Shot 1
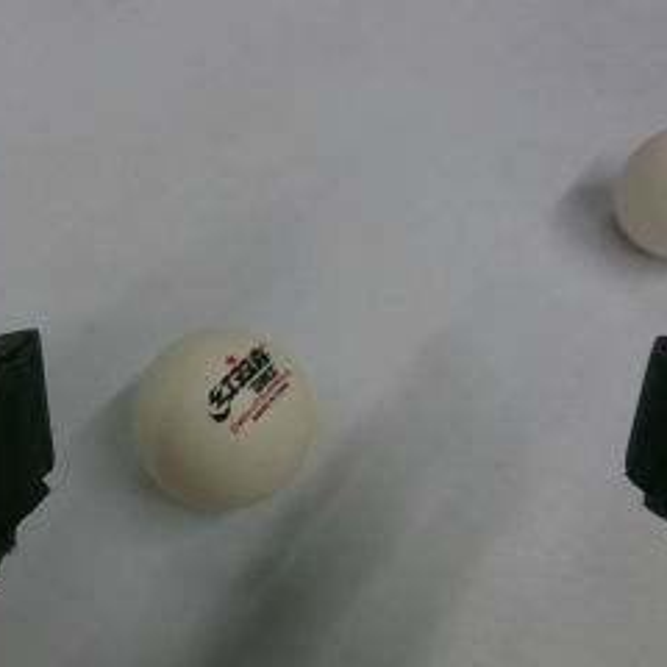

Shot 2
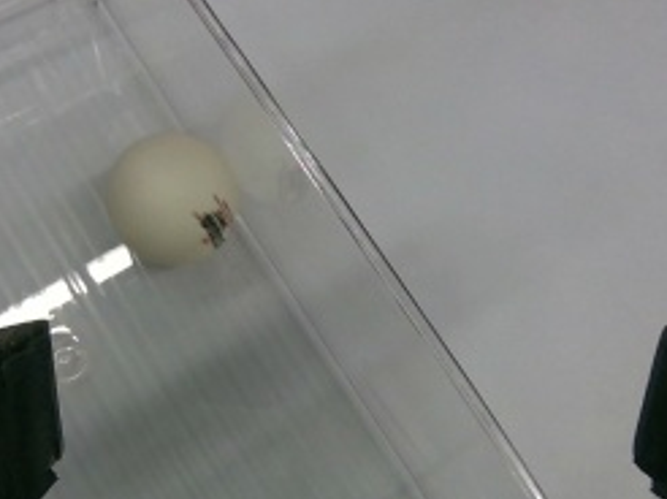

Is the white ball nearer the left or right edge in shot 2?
Left
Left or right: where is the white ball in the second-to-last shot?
Left
